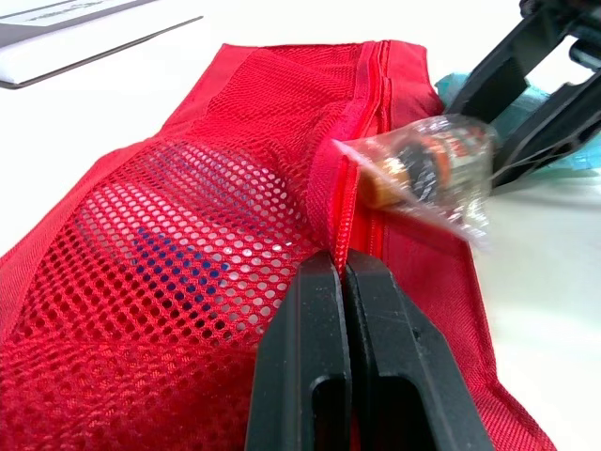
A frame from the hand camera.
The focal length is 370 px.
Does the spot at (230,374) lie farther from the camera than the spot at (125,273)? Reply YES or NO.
NO

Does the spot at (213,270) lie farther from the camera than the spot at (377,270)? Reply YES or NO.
YES

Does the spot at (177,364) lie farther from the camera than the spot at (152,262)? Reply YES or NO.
NO

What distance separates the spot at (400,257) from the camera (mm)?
129 mm

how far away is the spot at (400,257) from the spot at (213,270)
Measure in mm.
64 mm

